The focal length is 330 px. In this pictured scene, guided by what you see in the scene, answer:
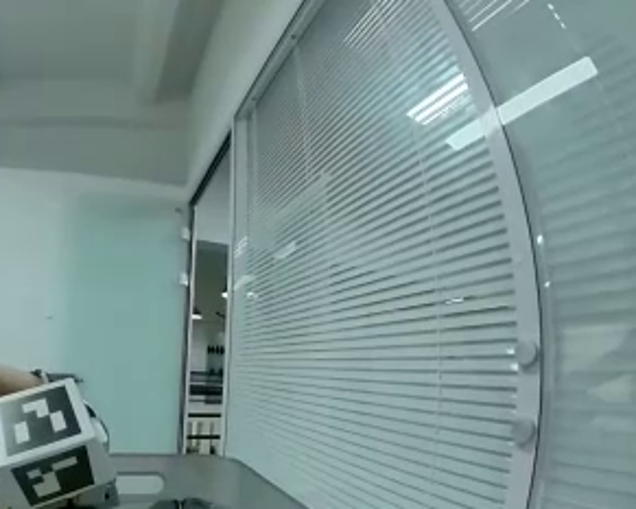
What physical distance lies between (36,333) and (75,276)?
48.2 centimetres

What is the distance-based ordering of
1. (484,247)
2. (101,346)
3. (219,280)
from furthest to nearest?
(219,280) → (101,346) → (484,247)

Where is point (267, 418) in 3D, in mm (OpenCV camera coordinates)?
(-138, 529, 996)

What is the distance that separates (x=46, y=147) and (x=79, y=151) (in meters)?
0.271

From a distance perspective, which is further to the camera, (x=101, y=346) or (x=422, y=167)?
(x=101, y=346)

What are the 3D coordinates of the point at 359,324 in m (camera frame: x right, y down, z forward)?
(0.098, 0.155, 0.774)

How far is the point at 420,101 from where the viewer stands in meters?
0.732

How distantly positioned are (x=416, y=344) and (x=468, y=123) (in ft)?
1.319

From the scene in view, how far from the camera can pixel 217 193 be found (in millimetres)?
2331

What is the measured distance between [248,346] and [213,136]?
4.519ft

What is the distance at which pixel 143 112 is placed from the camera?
258.8 centimetres

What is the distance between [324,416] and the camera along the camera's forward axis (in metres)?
0.785

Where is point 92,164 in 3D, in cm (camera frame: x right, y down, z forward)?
(-163.9, -78.2, 216.7)

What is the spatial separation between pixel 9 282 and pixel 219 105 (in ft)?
5.929

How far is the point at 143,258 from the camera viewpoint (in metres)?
2.140

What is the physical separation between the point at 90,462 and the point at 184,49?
3.114 metres

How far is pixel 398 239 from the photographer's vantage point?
0.728 meters

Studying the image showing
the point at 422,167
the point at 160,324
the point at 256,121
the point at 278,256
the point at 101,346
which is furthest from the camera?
the point at 160,324

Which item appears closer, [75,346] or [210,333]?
[75,346]

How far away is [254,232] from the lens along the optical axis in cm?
136.0

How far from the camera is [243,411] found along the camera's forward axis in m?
1.138

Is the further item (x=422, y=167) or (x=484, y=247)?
(x=422, y=167)

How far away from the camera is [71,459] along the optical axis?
0.136 meters
